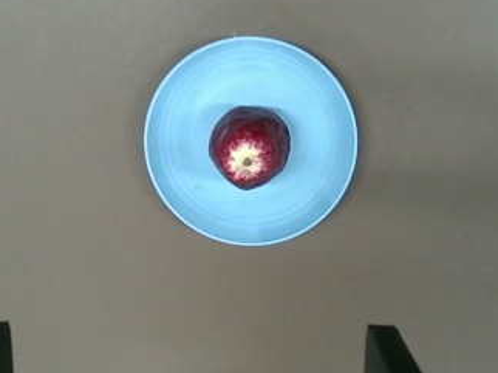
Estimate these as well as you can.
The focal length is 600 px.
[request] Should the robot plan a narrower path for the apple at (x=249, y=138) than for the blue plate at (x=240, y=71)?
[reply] yes
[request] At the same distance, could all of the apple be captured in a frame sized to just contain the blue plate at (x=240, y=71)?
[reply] yes
